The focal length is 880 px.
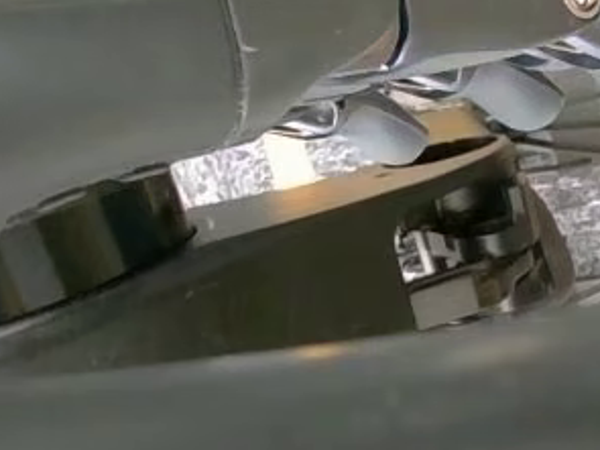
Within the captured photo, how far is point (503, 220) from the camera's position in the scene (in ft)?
1.009

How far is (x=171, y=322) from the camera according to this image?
0.773ft

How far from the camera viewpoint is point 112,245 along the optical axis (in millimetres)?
236

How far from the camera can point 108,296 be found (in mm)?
229

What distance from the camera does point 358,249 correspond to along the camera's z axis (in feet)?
0.886

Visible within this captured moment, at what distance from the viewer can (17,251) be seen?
8.80 inches

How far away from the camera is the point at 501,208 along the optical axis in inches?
12.19

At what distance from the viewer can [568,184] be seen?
684mm
